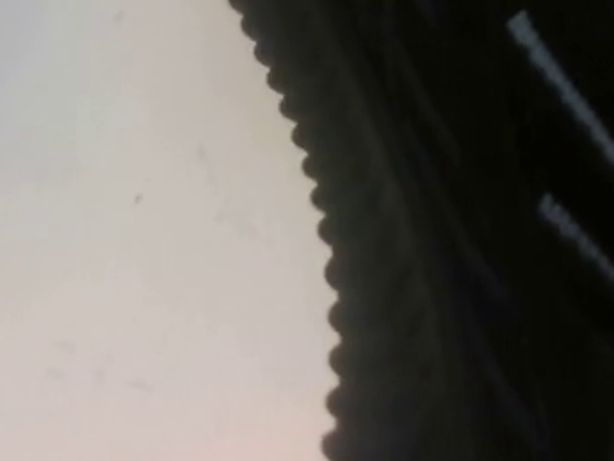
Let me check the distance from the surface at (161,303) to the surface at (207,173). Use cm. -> 4.2 cm
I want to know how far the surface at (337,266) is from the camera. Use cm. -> 34.0 cm
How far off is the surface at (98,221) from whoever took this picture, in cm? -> 31.0 cm
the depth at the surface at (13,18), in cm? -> 29.9 cm
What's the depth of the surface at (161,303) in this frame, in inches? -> 12.5 in
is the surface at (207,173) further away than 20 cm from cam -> yep
